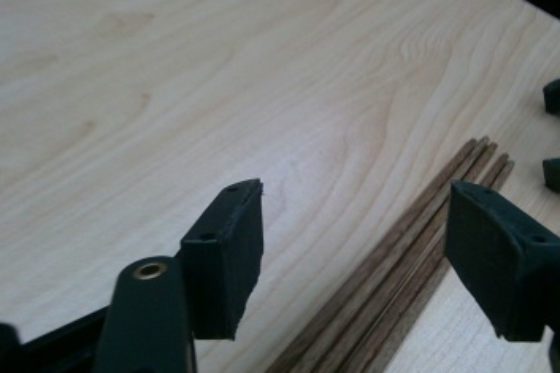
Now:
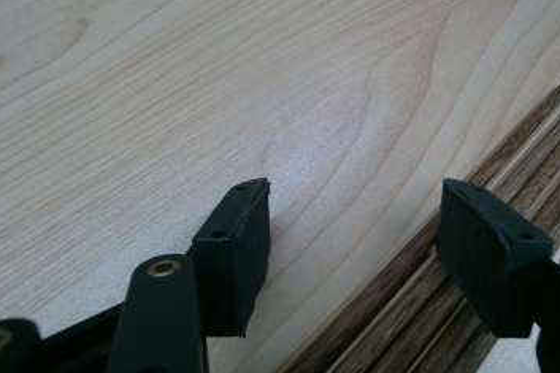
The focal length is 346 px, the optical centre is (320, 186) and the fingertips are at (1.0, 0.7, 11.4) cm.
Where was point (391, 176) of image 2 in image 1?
[365, 197]
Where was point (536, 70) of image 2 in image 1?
[453, 128]
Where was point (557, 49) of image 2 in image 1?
[466, 115]
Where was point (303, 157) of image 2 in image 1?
[308, 186]
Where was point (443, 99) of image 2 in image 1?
[394, 147]
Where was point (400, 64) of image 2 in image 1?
[366, 125]
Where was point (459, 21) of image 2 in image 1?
[402, 96]
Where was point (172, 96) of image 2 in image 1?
[215, 147]
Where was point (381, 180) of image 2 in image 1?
[359, 199]
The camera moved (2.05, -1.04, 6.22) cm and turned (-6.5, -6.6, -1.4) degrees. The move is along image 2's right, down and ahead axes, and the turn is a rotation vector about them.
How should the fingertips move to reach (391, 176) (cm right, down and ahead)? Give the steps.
Same point in image 1: (365, 197)
Lens distortion: small
With the camera's turn undone = (365, 197) rotated by (6.5, 6.6, 1.4) degrees = (407, 159)
Disparity in y = 159 − 176 = -17 px
Pixels from centre = 159 − 186 = -27 px
Depth = (focal length × move down − pixels from centre × move ahead) ÷ disparity = (346 × (-1.04) − (-27) × 6.22) ÷ (-17) = (-359.84 − (-167.94)) ÷ (-17) = -191.9 ÷ (-17) = 11.3 cm
Right of the camera = (x − centre x) × depth ÷ focal length = (391 − 320) × 11.3 ÷ 346 = 2.3 cm
Down from the camera = (y − centre y) × depth ÷ focal length = (176 − 186) × 11.3 ÷ 346 = -0.3 cm
From the fingertips = (right, down, depth) − fingertips = (2.3, -0.3, 11.3) − (1.0, 0.7, 11.4) = (1.3, -1.0, -0.1) cm
Between the fingers? maybe
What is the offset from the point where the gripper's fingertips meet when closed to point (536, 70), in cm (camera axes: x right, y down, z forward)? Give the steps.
Same point in image 1: (453, 128)
Lens distortion: small
With the camera's turn undone = (453, 128) rotated by (6.5, 6.6, 1.4) degrees = (507, 86)
Disparity in x = 507 − 536 = -29 px
Pixels from centre = 507 − 320 = 187 px
Depth = (focal length × move right − pixels from centre × move ahead) ÷ disparity = (346 × 2.05 − 187 × 6.22) ÷ (-29) = (709.3 − 1163.14) ÷ (-29) = -453.84 ÷ (-29) = 15.6 cm
Right of the camera ≈ 9.9 cm
Down from the camera ≈ -5.3 cm
From the fingertips = (right, down, depth) − fingertips = (9.9, -5.3, 15.6) − (1.0, 0.7, 11.4) = (8.9, -6.0, 4.2) cm
Between the fingers? no
